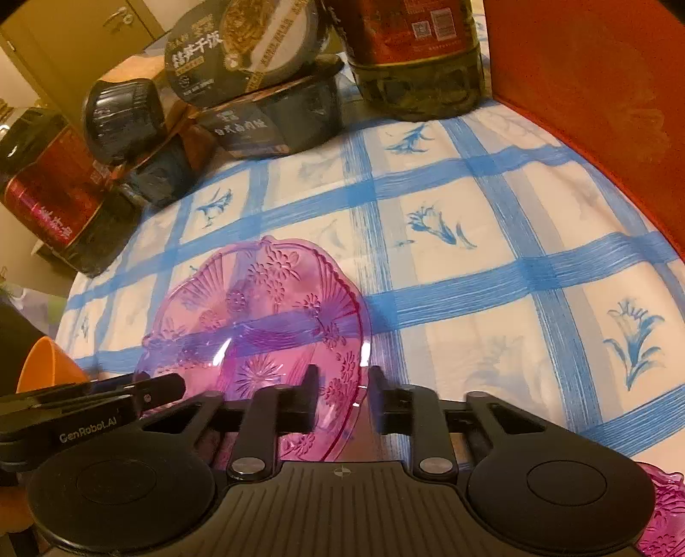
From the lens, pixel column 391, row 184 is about 26.1 centimeters away.
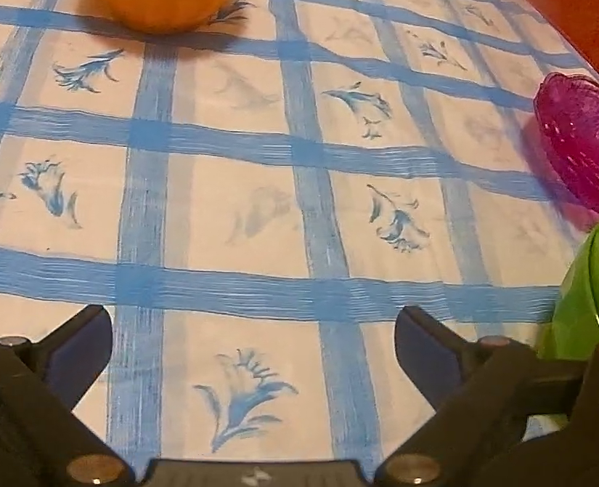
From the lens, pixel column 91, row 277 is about 27.6 centimeters away.
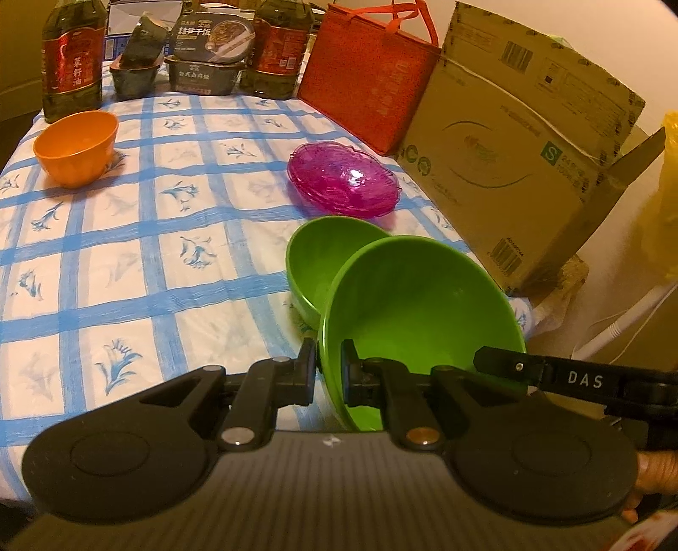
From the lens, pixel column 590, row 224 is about 41.4 centimeters away.
